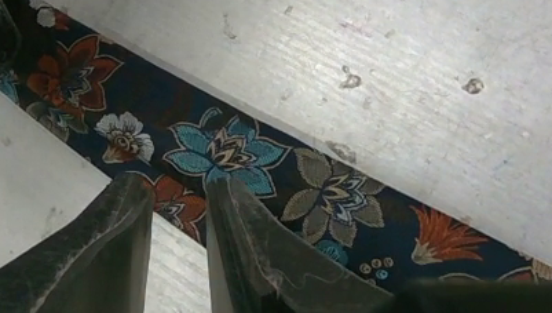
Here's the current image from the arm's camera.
- Estimate how far from the lens the point at (86, 43) is. Tell me briefly.
- The point at (86, 43) is at a depth of 21.0 cm.
- Estimate how far from the lens the point at (170, 250) is. Tell me briefly.
- The point at (170, 250) is at a depth of 21.2 cm.
- Estimate how far from the lens the point at (125, 149) is. Tell me briefly.
- The point at (125, 149) is at a depth of 20.5 cm.
- Estimate how far from the lens the point at (439, 159) is. Tell me briefly.
- The point at (439, 159) is at a depth of 19.5 cm.
- Estimate how far from the lens the point at (544, 211) is. Tell me briefly.
- The point at (544, 211) is at a depth of 18.9 cm.
- Estimate how far from the lens the point at (163, 93) is. Tell me briefly.
- The point at (163, 93) is at a depth of 20.2 cm.
- Give the depth of the point at (511, 246) relative to the camera. Tell me briefly.
- Looking through the camera, the point at (511, 246) is about 19.0 cm away.
